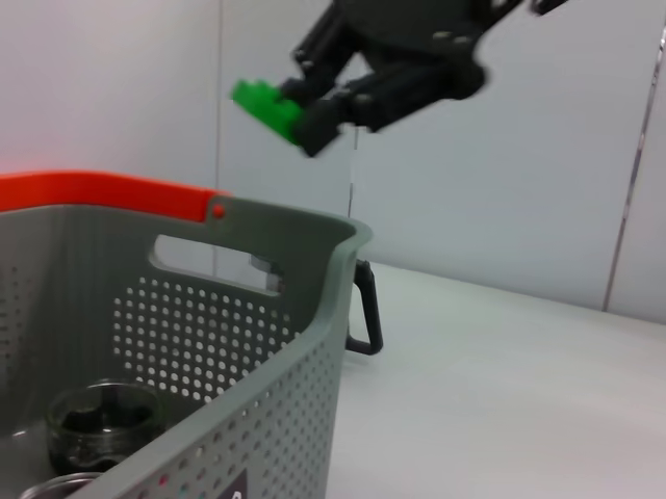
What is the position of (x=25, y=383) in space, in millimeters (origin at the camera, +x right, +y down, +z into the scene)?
(-215, 93, 457)

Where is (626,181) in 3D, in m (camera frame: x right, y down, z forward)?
(0.390, -0.094, 0.832)

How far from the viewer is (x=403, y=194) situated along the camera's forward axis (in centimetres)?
94.1

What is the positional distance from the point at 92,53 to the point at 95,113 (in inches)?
1.70

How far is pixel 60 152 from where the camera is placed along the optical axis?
45.8 cm

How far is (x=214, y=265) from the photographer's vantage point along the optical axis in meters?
0.649

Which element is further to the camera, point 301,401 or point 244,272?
point 244,272

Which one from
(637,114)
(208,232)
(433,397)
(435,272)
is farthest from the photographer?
(435,272)

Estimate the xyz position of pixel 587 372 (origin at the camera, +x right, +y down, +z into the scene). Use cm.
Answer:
(27.4, 12.6, 67.3)

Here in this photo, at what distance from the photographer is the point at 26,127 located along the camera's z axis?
16.94 inches

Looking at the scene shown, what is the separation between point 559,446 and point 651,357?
27.7 cm

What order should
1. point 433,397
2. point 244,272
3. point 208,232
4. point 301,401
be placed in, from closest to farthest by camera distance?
point 301,401, point 208,232, point 433,397, point 244,272

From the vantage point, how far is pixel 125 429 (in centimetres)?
45.8

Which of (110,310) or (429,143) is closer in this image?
(110,310)

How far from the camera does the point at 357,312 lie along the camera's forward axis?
0.759 m

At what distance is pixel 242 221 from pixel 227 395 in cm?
20.1

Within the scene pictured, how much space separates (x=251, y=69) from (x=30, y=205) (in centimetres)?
29.7

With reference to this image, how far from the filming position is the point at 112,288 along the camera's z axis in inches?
18.60

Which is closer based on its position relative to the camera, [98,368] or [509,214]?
[98,368]

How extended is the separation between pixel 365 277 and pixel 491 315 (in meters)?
0.286

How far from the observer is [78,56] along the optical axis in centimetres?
45.8

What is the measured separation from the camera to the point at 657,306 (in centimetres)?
85.3

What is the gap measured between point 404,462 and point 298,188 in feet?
1.348
